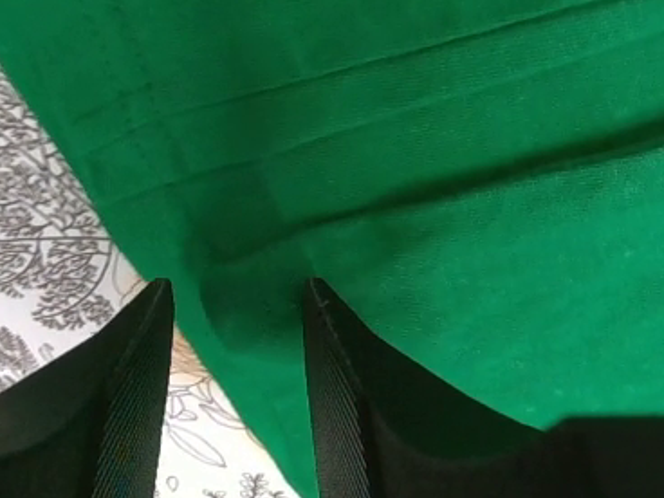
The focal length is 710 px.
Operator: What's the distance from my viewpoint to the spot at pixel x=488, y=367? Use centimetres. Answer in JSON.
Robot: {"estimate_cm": 16.2}
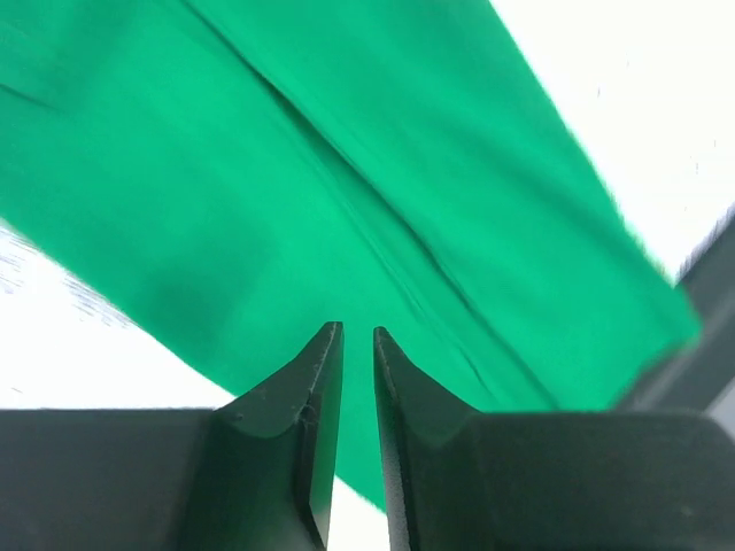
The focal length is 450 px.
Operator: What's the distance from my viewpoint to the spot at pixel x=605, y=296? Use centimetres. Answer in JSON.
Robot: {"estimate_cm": 29.7}
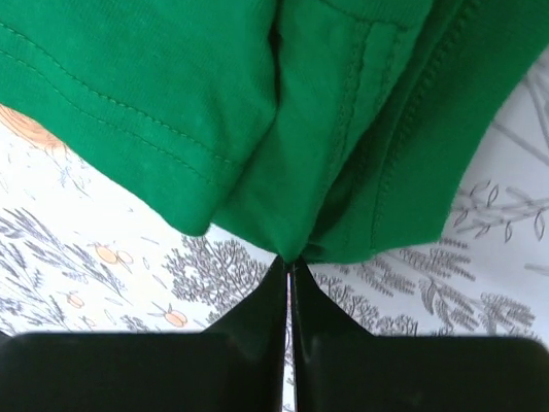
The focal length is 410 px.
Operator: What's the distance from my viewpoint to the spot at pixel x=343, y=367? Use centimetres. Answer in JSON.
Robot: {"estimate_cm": 3.2}
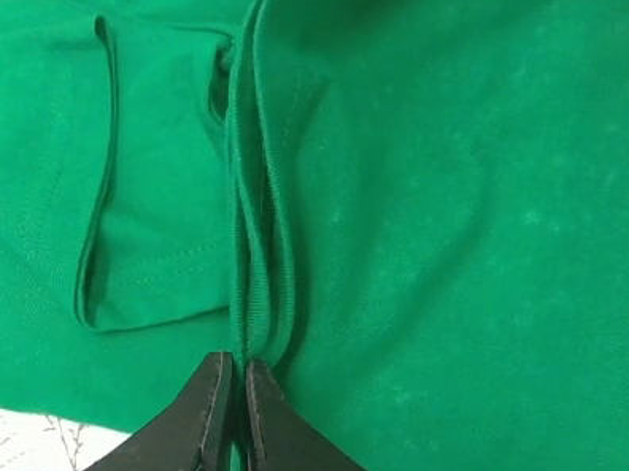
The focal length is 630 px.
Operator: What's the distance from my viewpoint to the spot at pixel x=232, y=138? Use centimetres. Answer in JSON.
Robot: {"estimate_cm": 16.0}
